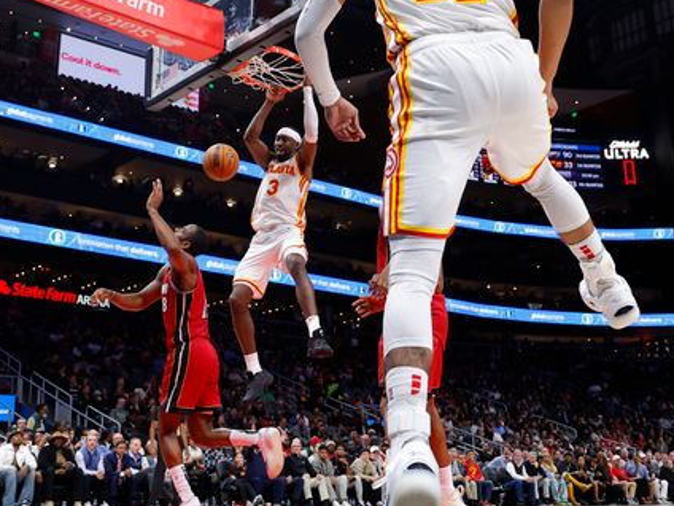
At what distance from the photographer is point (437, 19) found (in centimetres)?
229

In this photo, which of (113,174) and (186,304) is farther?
(113,174)

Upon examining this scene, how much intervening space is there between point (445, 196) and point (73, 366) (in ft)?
57.4

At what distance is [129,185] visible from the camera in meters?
23.6

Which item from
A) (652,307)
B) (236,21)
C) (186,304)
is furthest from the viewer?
(652,307)

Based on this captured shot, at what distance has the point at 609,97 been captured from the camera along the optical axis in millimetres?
30868

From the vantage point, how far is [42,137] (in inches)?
940

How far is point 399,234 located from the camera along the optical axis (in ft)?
7.05

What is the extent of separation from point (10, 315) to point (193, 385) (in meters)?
16.8

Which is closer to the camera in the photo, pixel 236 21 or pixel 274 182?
pixel 274 182

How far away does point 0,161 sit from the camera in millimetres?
21234

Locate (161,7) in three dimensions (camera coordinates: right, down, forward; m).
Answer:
(-1.82, -2.55, 8.74)

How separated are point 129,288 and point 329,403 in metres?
8.40

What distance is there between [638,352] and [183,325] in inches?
1115

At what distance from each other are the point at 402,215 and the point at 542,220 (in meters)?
30.0

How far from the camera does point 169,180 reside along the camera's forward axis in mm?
25906

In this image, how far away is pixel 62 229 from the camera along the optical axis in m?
21.1

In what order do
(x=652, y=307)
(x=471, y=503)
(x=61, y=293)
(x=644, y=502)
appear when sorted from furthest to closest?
1. (x=652, y=307)
2. (x=61, y=293)
3. (x=644, y=502)
4. (x=471, y=503)

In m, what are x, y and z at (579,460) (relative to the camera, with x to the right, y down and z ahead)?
(4.62, 3.94, 16.28)

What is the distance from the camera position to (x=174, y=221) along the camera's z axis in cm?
2295

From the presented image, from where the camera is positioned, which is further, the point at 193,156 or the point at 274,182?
the point at 193,156

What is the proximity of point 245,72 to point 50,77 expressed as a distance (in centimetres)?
1598

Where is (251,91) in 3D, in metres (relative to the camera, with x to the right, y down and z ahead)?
(-2.76, -5.26, 27.45)
